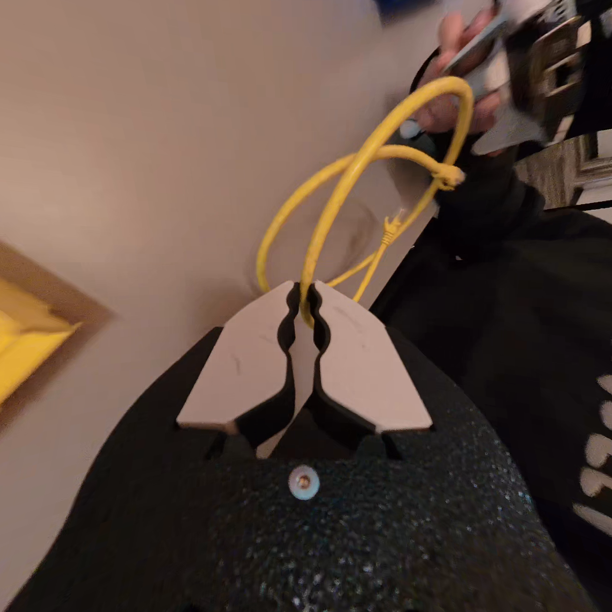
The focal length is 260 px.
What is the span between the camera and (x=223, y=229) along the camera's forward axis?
0.23 m

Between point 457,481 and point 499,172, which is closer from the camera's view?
point 457,481

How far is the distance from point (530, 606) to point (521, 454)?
0.33 metres

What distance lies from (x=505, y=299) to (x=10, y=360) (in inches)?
17.79

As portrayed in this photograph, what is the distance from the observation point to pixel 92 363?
19.4 centimetres

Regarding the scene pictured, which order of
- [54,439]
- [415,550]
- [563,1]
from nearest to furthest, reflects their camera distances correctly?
[415,550]
[54,439]
[563,1]

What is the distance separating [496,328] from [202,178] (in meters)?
0.36

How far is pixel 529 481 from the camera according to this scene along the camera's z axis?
26.1cm

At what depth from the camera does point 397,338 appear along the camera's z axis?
0.09 m

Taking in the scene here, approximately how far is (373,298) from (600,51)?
92.3 centimetres

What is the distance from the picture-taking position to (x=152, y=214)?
0.20m

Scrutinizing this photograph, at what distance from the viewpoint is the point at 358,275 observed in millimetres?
329

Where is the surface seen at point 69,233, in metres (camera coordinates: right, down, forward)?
(-0.163, -0.050, 0.177)

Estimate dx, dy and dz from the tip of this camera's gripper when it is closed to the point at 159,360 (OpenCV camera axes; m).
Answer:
(-0.124, 0.057, 0.075)

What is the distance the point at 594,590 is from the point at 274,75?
534 millimetres

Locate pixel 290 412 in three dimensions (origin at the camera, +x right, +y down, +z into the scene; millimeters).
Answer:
(-4, 30, 74)

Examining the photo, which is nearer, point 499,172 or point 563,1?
point 563,1

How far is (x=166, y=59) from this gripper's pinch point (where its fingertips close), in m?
0.21

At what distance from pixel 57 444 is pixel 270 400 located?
0.23 meters

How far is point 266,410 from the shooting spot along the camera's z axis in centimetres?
6.7

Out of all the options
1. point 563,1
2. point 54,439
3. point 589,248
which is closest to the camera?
point 54,439

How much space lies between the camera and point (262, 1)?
222 mm

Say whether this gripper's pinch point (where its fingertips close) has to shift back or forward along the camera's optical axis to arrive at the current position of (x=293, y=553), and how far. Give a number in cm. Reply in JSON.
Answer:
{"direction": "back", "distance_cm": 10.2}

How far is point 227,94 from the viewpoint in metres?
0.22

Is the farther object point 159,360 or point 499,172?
point 499,172

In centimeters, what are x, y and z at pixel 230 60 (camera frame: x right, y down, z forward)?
(-6.3, -20.6, 21.5)

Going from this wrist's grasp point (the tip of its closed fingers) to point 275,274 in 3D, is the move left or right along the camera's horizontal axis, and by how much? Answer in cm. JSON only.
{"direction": "left", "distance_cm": 3.1}
